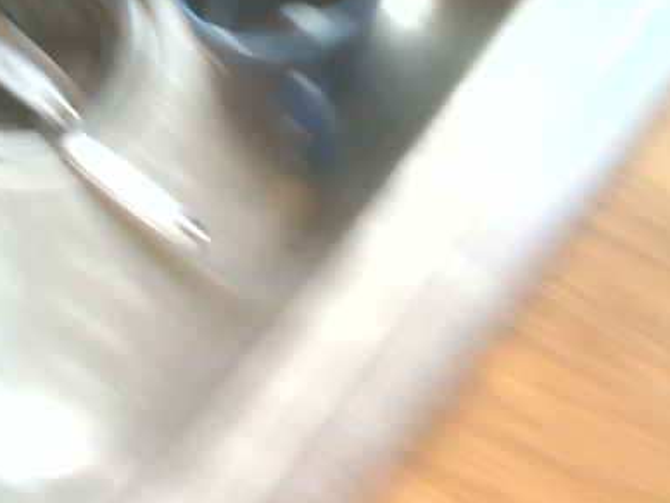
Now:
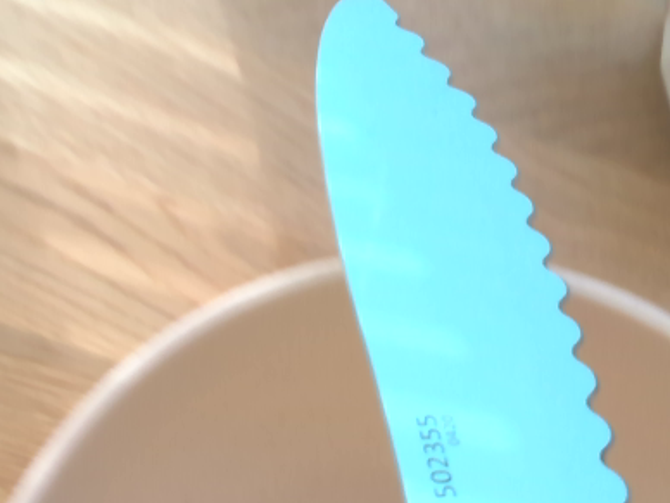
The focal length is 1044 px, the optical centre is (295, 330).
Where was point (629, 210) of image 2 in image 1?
out of view
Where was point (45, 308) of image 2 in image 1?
out of view
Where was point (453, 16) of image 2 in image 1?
out of view
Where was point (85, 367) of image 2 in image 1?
out of view
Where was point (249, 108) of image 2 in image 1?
out of view
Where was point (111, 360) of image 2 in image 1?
out of view
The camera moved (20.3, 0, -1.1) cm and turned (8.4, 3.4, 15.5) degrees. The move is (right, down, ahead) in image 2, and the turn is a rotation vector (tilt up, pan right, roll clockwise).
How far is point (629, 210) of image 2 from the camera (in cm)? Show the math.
Match in image 1: out of view, so can't triangulate
Depth ≈ 30.8 cm
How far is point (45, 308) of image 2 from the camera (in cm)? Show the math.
Match in image 1: out of view, so can't triangulate
Depth ≈ 29.4 cm
